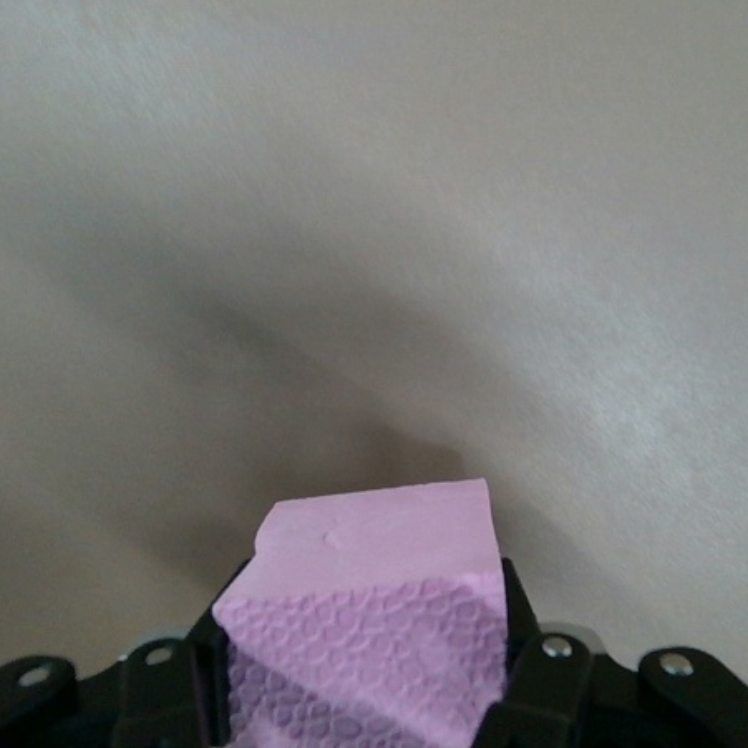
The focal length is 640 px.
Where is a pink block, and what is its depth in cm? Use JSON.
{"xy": [362, 616], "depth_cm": 11.8}
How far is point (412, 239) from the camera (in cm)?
19.7
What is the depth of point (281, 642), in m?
0.118
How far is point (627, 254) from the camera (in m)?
0.192
